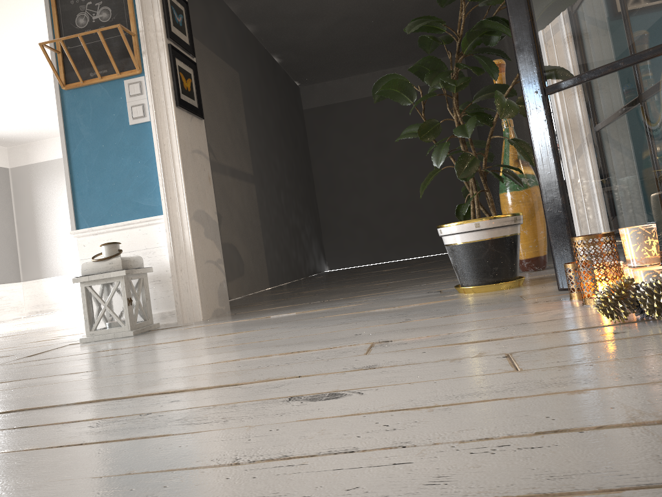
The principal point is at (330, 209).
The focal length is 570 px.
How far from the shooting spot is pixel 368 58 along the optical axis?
331 inches

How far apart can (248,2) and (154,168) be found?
3.47m

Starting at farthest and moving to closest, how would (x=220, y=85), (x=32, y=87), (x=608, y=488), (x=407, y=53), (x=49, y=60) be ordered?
(x=407, y=53), (x=32, y=87), (x=220, y=85), (x=49, y=60), (x=608, y=488)

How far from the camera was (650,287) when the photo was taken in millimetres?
1178

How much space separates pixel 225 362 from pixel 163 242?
1.72 meters

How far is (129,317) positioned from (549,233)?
1986 mm

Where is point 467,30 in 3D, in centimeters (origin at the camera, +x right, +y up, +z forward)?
(187, 246, 786)

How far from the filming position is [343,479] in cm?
62

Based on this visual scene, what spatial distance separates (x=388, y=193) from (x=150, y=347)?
699 centimetres

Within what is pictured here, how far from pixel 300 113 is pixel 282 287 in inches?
160

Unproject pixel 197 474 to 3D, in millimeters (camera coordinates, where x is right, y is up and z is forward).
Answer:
(-165, -328, 707)

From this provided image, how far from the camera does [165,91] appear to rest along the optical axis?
124 inches

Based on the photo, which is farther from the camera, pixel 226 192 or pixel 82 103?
pixel 226 192

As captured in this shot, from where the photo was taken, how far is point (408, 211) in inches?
349

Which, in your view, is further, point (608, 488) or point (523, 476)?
point (523, 476)

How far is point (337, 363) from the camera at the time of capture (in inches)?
50.3

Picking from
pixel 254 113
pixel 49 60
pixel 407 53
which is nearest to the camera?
pixel 49 60

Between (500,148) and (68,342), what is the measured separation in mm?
5152

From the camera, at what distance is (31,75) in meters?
7.09

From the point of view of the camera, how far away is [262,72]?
700 centimetres

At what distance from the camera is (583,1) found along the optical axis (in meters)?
1.74

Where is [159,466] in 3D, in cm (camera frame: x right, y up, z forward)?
(-23, -34, 76)
